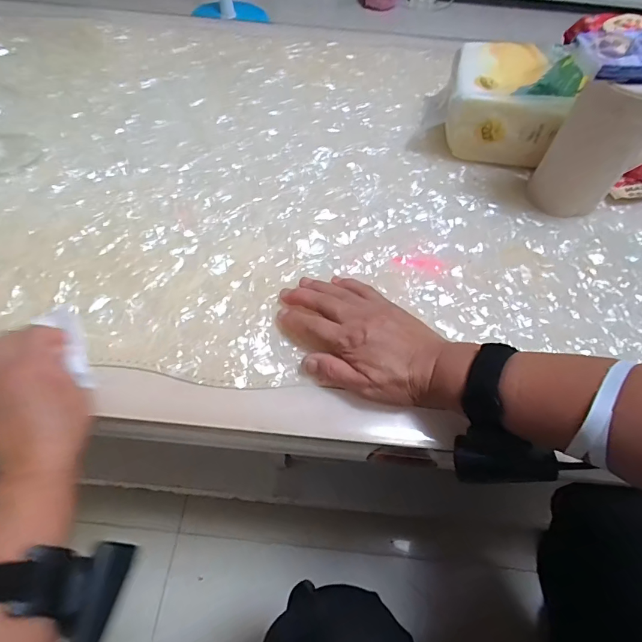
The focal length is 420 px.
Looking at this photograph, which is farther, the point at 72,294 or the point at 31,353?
the point at 72,294

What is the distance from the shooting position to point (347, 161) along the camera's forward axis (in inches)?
21.00

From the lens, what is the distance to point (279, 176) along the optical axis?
509 millimetres

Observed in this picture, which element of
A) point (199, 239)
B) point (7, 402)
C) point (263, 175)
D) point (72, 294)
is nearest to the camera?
point (7, 402)

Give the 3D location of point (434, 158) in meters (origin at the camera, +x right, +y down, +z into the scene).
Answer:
(0.147, -0.211, 0.539)

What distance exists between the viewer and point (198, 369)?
0.38m

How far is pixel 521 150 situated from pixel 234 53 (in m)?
0.47

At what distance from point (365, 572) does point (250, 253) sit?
0.60 meters

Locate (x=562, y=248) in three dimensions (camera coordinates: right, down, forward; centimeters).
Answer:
(27.4, -8.3, 47.6)

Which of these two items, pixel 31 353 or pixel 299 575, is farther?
pixel 299 575

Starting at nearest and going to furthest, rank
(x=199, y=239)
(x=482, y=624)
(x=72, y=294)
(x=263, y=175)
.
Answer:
1. (x=72, y=294)
2. (x=199, y=239)
3. (x=263, y=175)
4. (x=482, y=624)

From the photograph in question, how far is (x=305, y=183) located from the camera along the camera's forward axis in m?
0.51

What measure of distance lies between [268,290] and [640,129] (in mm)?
388

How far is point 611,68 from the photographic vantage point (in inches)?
14.22

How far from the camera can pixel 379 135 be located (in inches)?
22.26

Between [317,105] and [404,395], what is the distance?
17.62 inches

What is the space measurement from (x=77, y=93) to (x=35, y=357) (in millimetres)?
452

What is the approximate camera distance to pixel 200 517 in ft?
2.43

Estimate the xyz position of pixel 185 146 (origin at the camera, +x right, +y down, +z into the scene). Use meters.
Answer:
(-0.175, -0.227, 0.536)

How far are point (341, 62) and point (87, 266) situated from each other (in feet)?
1.63

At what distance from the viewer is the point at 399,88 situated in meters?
0.63

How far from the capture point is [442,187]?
51.5cm

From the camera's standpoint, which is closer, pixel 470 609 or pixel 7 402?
pixel 7 402
